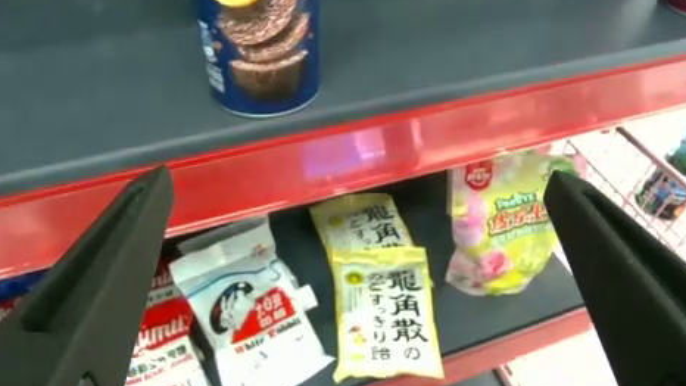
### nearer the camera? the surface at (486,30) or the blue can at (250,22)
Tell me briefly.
The blue can at (250,22) is nearer.

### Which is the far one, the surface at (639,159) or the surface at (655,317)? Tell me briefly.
My answer is the surface at (639,159).

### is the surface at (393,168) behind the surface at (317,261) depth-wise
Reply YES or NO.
NO.

